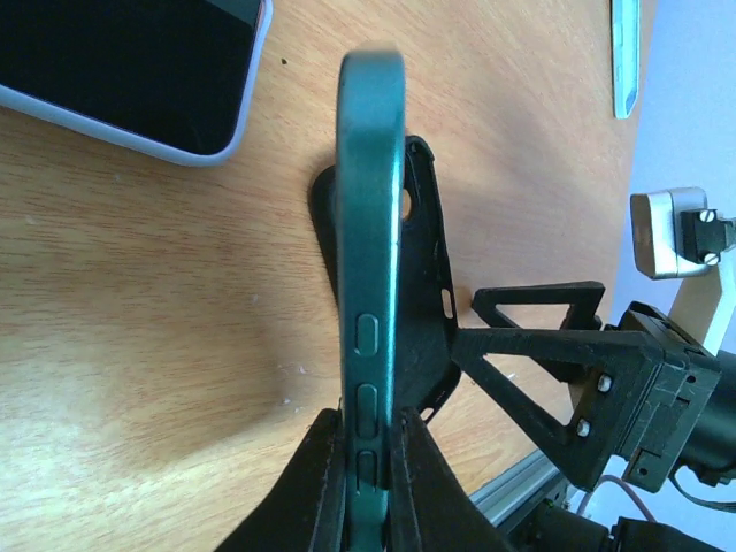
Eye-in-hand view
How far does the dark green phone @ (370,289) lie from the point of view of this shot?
0.063 m
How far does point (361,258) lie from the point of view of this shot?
0.061 m
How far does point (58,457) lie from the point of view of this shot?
0.120 m
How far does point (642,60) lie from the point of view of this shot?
0.624 m
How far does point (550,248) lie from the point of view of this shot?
0.408 m
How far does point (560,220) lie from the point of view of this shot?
0.422 m
